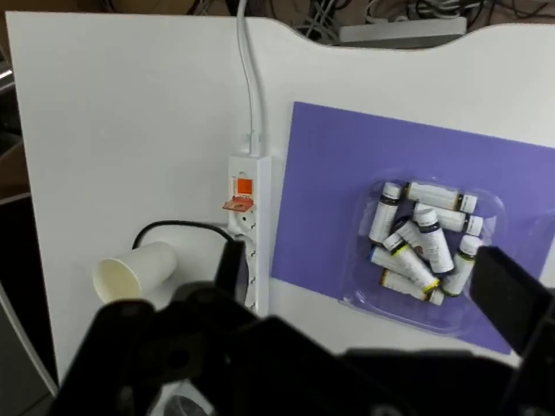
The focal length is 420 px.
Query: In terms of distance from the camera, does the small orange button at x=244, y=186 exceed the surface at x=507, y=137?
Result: yep
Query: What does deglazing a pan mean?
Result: Loosening browned bits with liquid
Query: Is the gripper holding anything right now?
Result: It doesn't appear to be holding anything; the jaws look open and empty.
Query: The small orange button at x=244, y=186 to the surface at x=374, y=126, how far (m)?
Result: 0.184
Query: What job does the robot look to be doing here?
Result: It looks like picking small bottles or vials out of, or into, a clear plastic container.
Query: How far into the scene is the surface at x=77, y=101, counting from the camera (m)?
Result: 0.686
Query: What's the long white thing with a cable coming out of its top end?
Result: It's a power strip.
